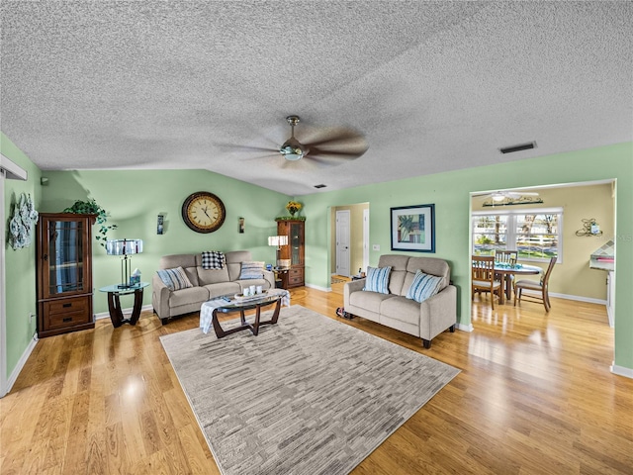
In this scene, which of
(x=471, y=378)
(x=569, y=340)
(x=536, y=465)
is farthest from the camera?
(x=569, y=340)

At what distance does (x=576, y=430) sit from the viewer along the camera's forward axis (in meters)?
1.84

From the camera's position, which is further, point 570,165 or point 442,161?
point 442,161

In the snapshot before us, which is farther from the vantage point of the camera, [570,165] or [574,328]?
[574,328]

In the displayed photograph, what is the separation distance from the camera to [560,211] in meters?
5.22

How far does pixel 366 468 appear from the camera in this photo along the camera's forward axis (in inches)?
61.9

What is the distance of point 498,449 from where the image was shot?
1.68 metres

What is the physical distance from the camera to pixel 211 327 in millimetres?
3758

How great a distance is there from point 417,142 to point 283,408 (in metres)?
3.00

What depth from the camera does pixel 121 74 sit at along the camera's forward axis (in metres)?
1.68

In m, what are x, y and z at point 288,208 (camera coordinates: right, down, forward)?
(-0.71, -0.73, 6.45)

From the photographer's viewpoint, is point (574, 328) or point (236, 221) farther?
point (236, 221)

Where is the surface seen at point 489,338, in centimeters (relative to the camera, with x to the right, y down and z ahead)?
(227, 133, 337)

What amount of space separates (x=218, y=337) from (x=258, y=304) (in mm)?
671

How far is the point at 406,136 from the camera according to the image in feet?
9.29

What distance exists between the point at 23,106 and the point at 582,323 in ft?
22.7

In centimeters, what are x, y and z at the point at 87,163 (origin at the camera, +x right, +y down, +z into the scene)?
(-325, -104, 364)

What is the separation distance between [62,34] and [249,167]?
3.29 meters

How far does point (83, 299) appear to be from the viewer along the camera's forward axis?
12.0ft

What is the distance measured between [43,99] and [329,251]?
4937 millimetres

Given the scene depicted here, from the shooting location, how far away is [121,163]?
385 cm

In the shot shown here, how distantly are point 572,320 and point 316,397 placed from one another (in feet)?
14.3

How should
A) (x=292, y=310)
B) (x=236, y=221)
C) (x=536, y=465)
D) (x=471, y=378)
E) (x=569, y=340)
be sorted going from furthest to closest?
1. (x=236, y=221)
2. (x=292, y=310)
3. (x=569, y=340)
4. (x=471, y=378)
5. (x=536, y=465)
